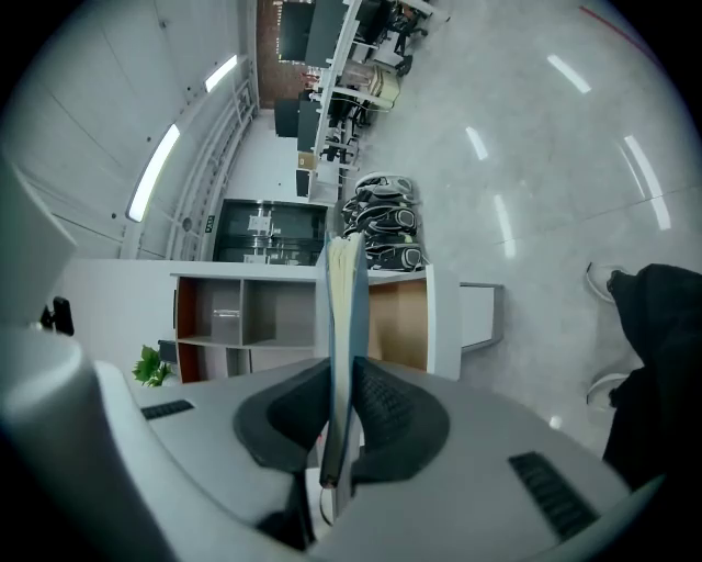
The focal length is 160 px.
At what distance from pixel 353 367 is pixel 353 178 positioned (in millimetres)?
3247

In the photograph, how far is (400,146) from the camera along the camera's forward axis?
1.285 m

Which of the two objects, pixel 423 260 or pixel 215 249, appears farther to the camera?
pixel 215 249

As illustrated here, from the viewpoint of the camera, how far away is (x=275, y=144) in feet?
10.856

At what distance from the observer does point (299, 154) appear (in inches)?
81.15

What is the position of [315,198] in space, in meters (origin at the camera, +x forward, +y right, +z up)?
(3.400, -0.736, 1.735)

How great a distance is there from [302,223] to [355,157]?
1747 millimetres

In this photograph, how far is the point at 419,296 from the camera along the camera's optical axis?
0.287 metres

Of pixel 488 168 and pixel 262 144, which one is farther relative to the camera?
pixel 262 144

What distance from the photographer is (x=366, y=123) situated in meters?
2.086

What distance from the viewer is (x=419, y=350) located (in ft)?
0.902

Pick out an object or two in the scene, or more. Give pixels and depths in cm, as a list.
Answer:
- booklet [348, 317]: 10.0 cm

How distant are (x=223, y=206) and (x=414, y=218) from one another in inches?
154.69

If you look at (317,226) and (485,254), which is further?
(317,226)

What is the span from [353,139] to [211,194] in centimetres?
314.2

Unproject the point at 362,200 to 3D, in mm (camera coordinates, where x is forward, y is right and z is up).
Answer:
(1151, 101, 565)

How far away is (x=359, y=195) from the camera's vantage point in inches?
46.20

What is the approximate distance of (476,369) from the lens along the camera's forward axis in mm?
545
